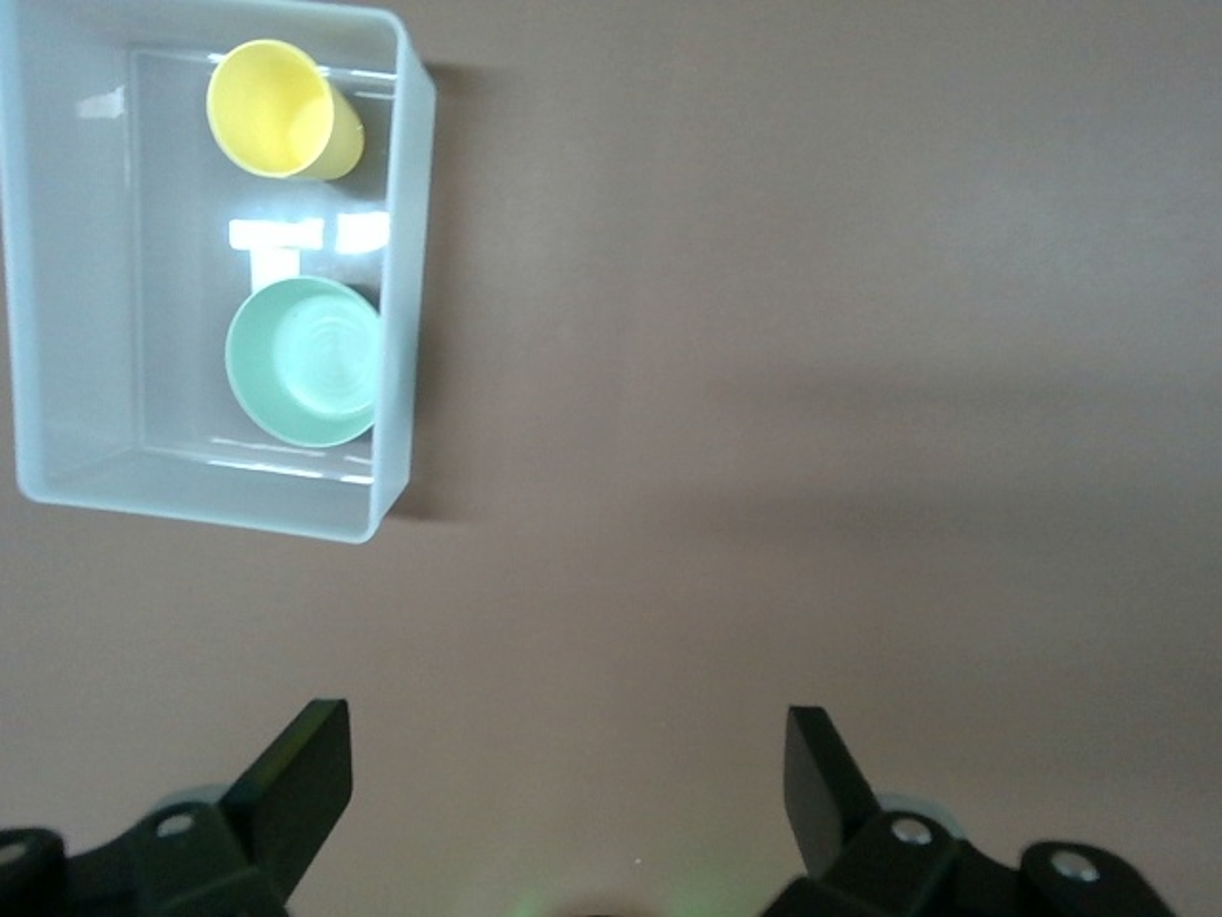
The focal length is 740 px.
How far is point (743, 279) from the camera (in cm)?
53.9
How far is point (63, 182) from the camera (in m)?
0.490
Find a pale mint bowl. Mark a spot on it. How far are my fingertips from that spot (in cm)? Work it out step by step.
Where the fingertips would meet: at (570, 746), depth ≈ 16.4 cm
Pale mint bowl: at (302, 358), depth ≈ 56.0 cm
Ahead = object depth − fingertip depth = 56.0 − 16.4 = 39.6 cm
Right of the fingertips ≈ -22.9 cm
Down from the fingertips ≈ -14.5 cm
Distance = √(ahead² + right² + down²) = √(39.6² + (-22.9)² + (-14.5)²) = 48.0 cm
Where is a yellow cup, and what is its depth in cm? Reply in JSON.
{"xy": [273, 107], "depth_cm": 49.4}
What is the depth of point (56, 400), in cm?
50.4
